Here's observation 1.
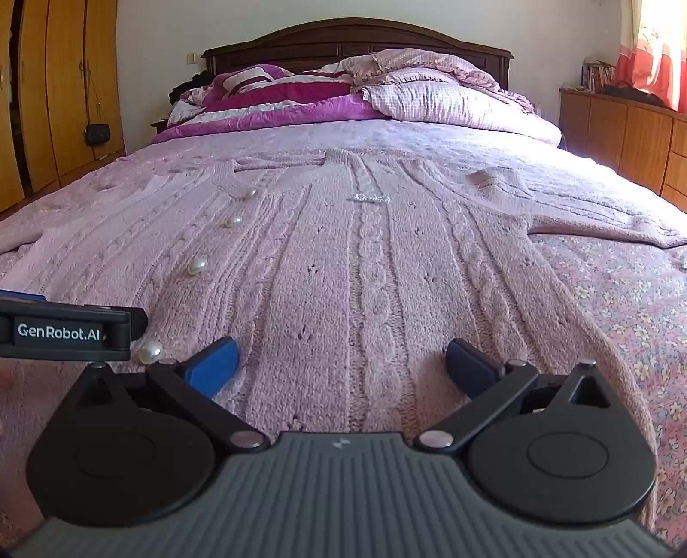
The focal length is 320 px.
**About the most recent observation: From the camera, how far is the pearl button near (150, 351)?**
It's 0.12m away.

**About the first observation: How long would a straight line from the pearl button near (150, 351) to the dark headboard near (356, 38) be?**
Around 2.23m, point to point.

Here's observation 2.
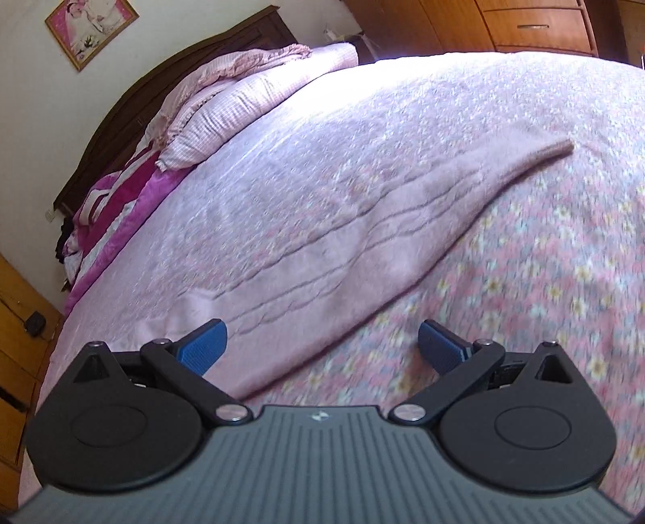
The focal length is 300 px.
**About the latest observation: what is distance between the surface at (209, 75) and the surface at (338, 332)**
approx 1.32m

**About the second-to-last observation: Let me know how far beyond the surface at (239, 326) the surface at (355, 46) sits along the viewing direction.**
Looks like 1.60m.

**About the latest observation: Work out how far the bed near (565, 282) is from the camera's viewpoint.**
It's 0.11m away.

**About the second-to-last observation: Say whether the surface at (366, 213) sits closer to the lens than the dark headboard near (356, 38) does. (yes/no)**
Yes

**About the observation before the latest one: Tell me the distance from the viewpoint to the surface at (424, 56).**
Roughly 1.24m from the viewpoint.

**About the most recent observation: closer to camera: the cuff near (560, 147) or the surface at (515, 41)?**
The cuff near (560, 147).

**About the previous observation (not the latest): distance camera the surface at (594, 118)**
1.42m, roughly.

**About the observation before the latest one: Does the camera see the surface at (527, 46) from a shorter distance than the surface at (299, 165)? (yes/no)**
No

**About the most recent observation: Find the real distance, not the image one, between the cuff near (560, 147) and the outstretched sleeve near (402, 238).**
Just about 0.14m.

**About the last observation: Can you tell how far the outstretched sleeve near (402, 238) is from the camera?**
Roughly 0.20m.

